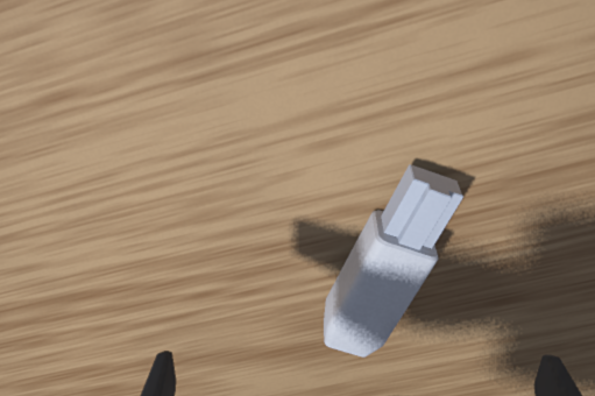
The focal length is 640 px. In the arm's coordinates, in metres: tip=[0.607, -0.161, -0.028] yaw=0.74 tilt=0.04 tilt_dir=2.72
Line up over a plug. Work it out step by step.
Plug: pixel (389, 262)
Where the gripper would land: (342, 217)
Gap right in the picture: about 0.009 m
Gap up in the picture: about -0.003 m
Picture right, in the arm's axes = (cos(yaw), sin(yaw)) = (cos(0.74), sin(0.74)) = (0.738, 0.674)
Picture up, in the arm's axes = (-sin(yaw), cos(yaw)) = (-0.674, 0.738)
Move = gap right * picture right + gap up * picture up = 0.009 * (0.738, 0.674) + (-0.003) * (-0.674, 0.738) = (0.009, 0.004) m
New position = tip + move = (0.607, -0.161) + (0.009, 0.004) = (0.616, -0.157) m
Length of the move = sqrt(0.009^2 + 0.004^2) = 0.010 m
Lined up already (within 0.02 m)? 0.010 < 0.02, so yes
